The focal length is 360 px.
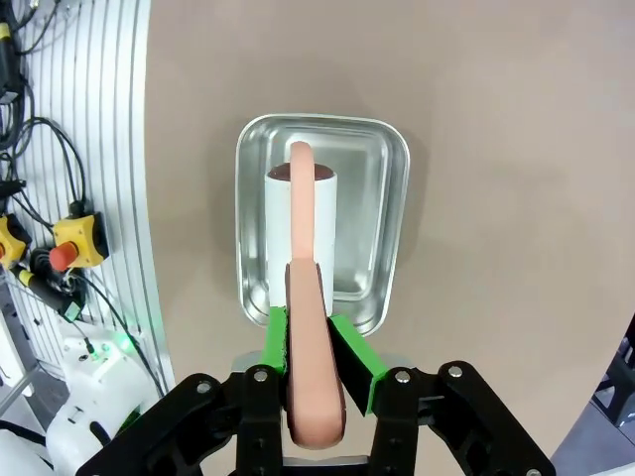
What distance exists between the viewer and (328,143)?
0.305 meters

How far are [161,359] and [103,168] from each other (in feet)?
1.187

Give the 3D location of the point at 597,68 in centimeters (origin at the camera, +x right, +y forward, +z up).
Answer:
(27.6, 24.6, 17.3)

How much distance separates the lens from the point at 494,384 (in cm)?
38.6

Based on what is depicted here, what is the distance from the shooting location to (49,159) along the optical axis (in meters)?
0.489

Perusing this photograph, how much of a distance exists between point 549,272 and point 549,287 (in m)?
0.018

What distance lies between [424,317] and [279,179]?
0.240 meters

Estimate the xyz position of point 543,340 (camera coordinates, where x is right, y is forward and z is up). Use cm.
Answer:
(26.6, 35.8, -11.4)

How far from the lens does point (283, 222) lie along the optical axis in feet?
0.658

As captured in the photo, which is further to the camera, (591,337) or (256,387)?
(591,337)

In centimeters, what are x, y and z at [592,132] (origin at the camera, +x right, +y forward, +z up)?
(27.2, 27.0, 11.1)

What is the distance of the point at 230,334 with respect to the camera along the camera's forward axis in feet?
1.284

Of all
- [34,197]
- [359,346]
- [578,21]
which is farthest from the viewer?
[34,197]

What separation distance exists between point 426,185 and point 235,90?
0.192 m

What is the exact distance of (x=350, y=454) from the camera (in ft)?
1.480

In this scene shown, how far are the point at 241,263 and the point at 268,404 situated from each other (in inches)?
8.36

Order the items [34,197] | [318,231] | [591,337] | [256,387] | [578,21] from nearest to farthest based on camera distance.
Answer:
[256,387], [318,231], [578,21], [591,337], [34,197]

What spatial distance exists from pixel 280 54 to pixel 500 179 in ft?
0.750

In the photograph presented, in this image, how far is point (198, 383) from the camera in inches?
3.87

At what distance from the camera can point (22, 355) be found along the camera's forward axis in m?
0.665

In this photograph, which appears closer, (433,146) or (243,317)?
(433,146)

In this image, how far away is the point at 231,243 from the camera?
0.350 meters

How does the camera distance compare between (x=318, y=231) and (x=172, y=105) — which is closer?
(x=318, y=231)
